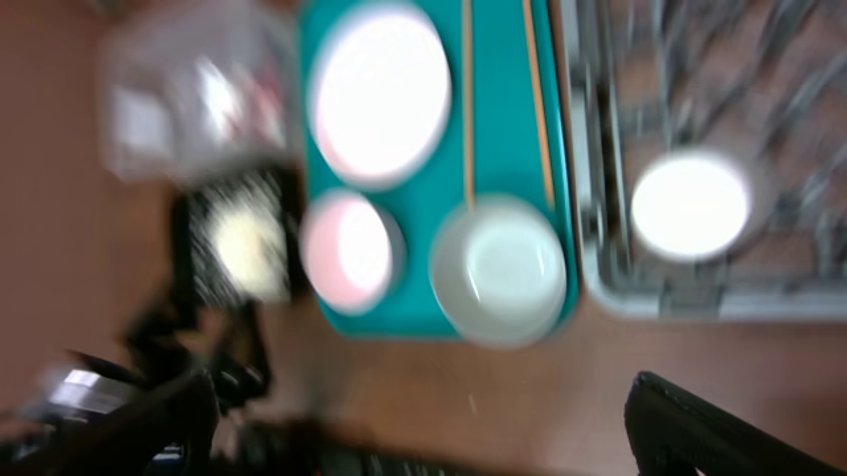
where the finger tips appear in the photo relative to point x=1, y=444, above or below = above
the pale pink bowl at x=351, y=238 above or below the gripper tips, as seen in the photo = above
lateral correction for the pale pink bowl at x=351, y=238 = left
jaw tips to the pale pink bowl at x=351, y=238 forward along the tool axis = 36.8 centimeters
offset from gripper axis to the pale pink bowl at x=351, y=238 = left: 8.0 centimeters, then down: 13.3 centimeters
